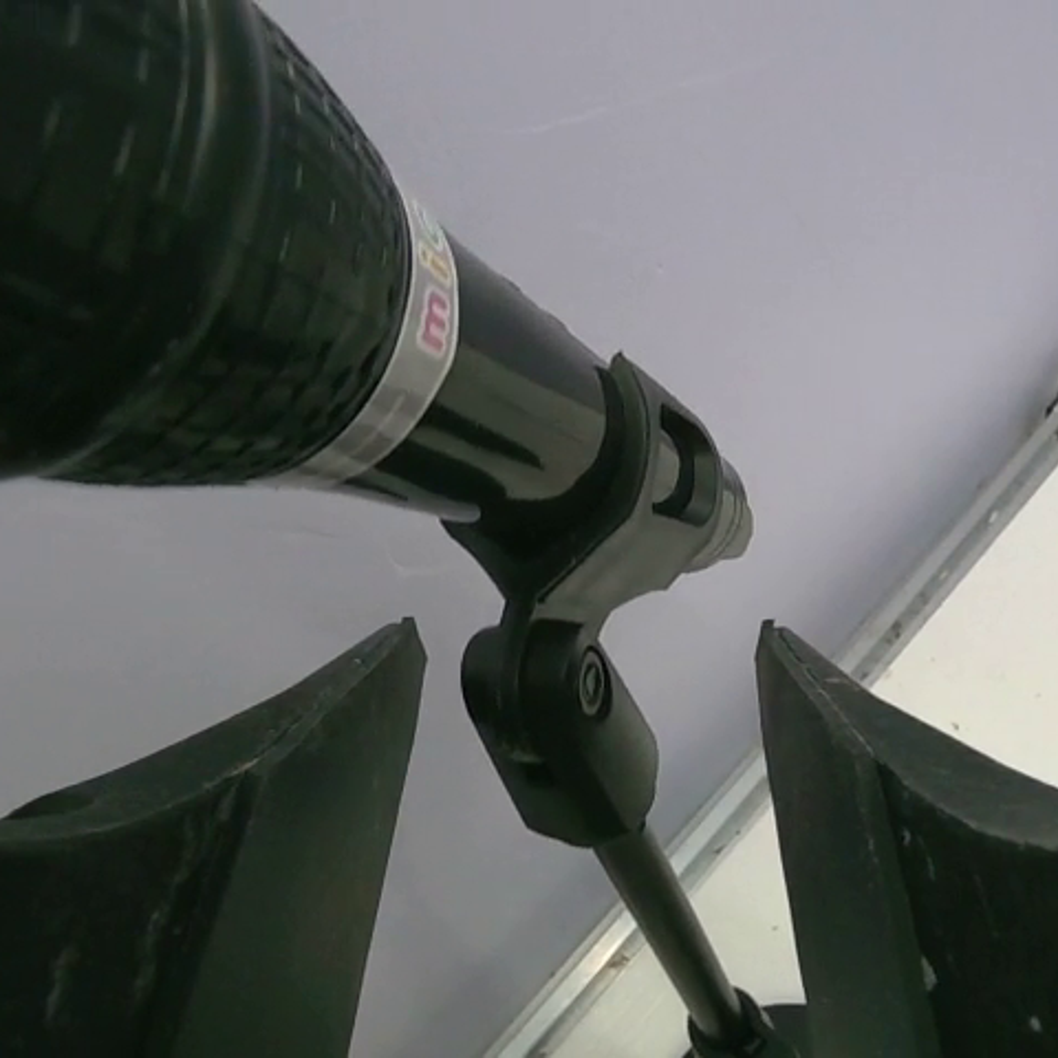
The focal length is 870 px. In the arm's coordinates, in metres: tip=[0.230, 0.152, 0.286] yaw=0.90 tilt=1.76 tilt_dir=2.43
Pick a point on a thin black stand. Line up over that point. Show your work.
Thin black stand: at (664, 915)
Going straight down, the gripper lands at: (588, 648)
Error right in the image ≈ 0.000 m
Error up in the image ≈ -0.015 m
Image right, in the arm's axes = (cos(yaw), sin(yaw)) = (cos(0.90), sin(0.90)) = (0.622, 0.783)
Image up, in the arm's axes = (-sin(yaw), cos(yaw)) = (-0.783, 0.622)
Move = error right * image right + error up * image up = 0.000 * (0.622, 0.783) + (-0.015) * (-0.783, 0.622) = (0.012, -0.009) m
New position = tip + move = (0.230, 0.152) + (0.012, -0.009) = (0.242, 0.143) m
Length of the move = sqrt(0.012^2 + (-0.009)^2) = 0.015 m
Lined up before moving (within 0.02 m)? 0.015 < 0.02, so yes
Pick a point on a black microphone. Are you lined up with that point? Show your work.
Black microphone: at (157, 243)
Going straight down, the gripper lands at: (588, 648)
Error right in the image ≈ -0.006 m
Error up in the image ≈ -0.046 m (measured in the arm's xy plane; from this camera angle, the point appears above the landing spot)
Image right, in the arm's axes = (cos(yaw), sin(yaw)) = (cos(0.90), sin(0.90)) = (0.622, 0.783)
Image up, in the arm's axes = (-sin(yaw), cos(yaw)) = (-0.783, 0.622)
Move = error right * image right + error up * image up = -0.006 * (0.622, 0.783) + (-0.046) * (-0.783, 0.622) = (0.032, -0.033) m
New position = tip + move = (0.230, 0.152) + (0.032, -0.033) = (0.262, 0.119) m
Length of the move = sqrt(0.032^2 + (-0.033)^2) = 0.046 m
Lined up (within 0.02 m)? 0.046 >= 0.02, so no
